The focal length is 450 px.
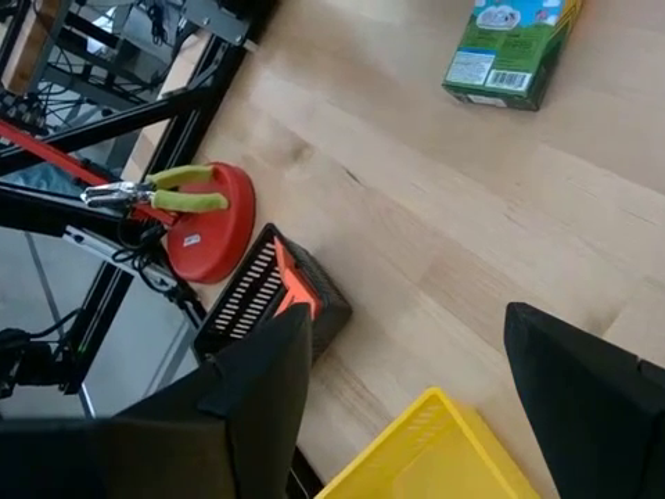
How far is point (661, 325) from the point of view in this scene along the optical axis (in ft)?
0.792

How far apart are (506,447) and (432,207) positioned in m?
0.184

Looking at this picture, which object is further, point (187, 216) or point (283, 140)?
point (187, 216)

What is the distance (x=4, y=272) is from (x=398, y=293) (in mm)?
4540

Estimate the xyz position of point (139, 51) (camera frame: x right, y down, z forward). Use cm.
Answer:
(-112.0, -115.3, 271.9)

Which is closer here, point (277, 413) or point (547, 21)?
point (277, 413)

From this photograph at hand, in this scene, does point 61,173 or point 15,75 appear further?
point 15,75

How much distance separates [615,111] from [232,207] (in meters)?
0.378

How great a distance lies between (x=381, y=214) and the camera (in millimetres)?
397

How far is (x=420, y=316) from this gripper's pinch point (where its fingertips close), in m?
0.250

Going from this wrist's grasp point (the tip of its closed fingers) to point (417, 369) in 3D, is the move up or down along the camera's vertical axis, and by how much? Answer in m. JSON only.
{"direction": "down", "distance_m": 0.074}

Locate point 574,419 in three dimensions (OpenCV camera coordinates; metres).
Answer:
(0.042, 0.029, 0.074)

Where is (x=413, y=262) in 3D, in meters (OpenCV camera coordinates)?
(0.067, 0.011, 0.365)

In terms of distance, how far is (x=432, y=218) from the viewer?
1.183ft

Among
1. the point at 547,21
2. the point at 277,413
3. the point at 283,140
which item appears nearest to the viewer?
the point at 277,413

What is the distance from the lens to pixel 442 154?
36.6cm

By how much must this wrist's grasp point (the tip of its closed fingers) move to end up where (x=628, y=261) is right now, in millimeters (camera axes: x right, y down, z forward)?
(160, -11, 151)

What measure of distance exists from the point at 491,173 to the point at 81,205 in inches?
20.08

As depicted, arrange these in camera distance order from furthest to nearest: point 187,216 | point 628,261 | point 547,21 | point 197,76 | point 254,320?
point 197,76
point 187,216
point 254,320
point 547,21
point 628,261

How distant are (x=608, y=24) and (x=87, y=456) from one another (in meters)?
0.375

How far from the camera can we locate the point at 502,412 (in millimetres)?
293

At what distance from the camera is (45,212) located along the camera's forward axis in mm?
578

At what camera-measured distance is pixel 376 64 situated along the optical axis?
439 millimetres

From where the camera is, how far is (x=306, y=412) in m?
0.411

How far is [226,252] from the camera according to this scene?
1.677 ft

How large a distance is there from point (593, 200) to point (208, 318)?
1.148 ft

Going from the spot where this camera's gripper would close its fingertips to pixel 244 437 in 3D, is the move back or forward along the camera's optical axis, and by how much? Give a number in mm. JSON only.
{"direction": "back", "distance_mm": 42}
